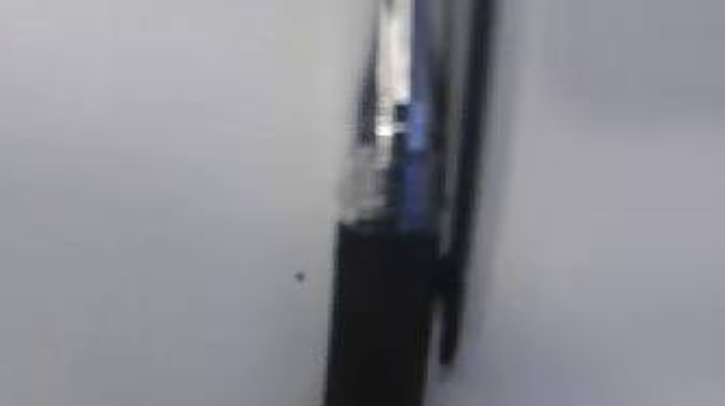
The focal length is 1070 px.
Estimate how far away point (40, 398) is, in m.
0.12
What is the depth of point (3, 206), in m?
0.12
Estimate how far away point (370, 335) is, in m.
0.11
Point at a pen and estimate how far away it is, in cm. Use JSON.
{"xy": [420, 125], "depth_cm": 11.0}
